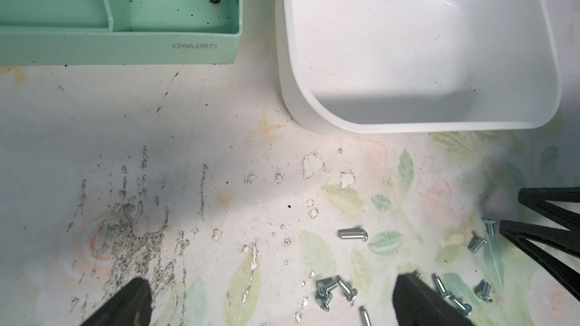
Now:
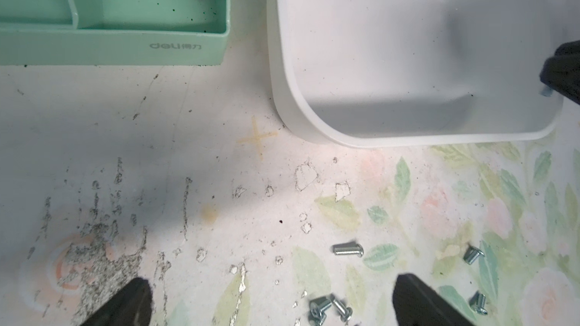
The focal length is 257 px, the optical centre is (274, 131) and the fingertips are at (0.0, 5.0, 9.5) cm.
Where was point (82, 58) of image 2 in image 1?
[113, 58]
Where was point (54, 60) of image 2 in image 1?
[90, 60]
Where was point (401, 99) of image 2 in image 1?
[403, 94]
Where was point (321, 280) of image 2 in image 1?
[327, 262]
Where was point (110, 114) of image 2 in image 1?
[137, 107]
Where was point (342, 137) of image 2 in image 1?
[349, 125]
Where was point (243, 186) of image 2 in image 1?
[255, 173]
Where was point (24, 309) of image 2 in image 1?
[63, 276]
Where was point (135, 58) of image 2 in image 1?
[159, 57]
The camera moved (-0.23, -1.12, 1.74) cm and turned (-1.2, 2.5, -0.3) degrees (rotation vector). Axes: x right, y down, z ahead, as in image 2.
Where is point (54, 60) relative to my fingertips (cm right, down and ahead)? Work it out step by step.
Same point in image 1: (90, 60)
Lens distortion: small
Without the rotation = (90, 60) rotated by (1.2, -2.5, 0.3) degrees = (72, 51)
Disparity in x = 72 - 54 = 18 px
Pixels from centre = 72 - 274 = -202 px
Depth = (focal length * move right - pixels from centre * move ahead) / disparity = (257 * (-0.23) - (-202) * 1.74) / 18 = (-59.11 - (-351.48)) / 18 = 292.37 / 18 = 16.2 cm
Right of the camera ~ -13.9 cm
Down from the camera ~ -4.3 cm
Offset = (right, down, depth) - fingertips = (-13.9, -4.3, 16.2) - (0.0, 5.0, 9.5) = (-13.9, -9.3, 6.7) cm
Between the fingers? no
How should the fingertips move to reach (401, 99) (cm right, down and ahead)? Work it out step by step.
Same point in image 1: (403, 94)
Lens distortion: small
Without the rotation = (403, 94) rotated by (1.2, -2.5, 0.3) degrees = (390, 90)
Disparity in x = 390 - 401 = -11 px
Pixels from centre = 390 - 274 = 116 px
Depth = (focal length * move right - pixels from centre * move ahead) / disparity = (257 * (-0.23) - 116 * 1.74) / (-11) = (-59.11 - 201.84) / (-11) = -260.95 / (-11) = 23.7 cm
Right of the camera ~ 11.7 cm
Down from the camera ~ -2.8 cm
Offset = (right, down, depth) - fingertips = (11.7, -2.8, 23.7) - (0.0, 5.0, 9.5) = (11.7, -7.8, 14.2) cm
Between the fingers? no
